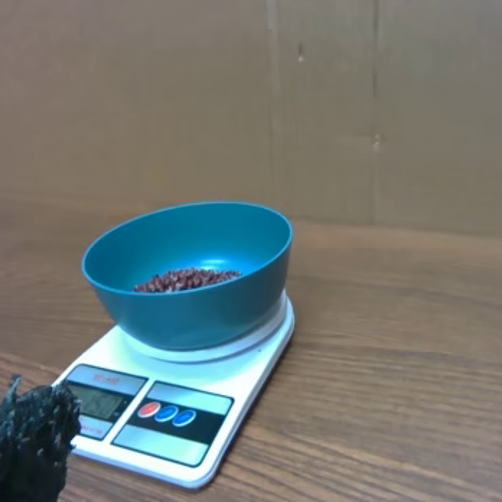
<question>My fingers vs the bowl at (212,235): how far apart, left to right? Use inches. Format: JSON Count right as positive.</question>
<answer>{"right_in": -3.7}</answer>
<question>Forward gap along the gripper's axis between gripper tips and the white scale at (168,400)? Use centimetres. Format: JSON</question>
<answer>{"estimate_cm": 18.3}</answer>
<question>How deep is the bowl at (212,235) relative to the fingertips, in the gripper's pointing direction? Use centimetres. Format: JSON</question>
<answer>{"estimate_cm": 34.9}</answer>
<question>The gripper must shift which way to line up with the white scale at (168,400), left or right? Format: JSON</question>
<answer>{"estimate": "left"}</answer>
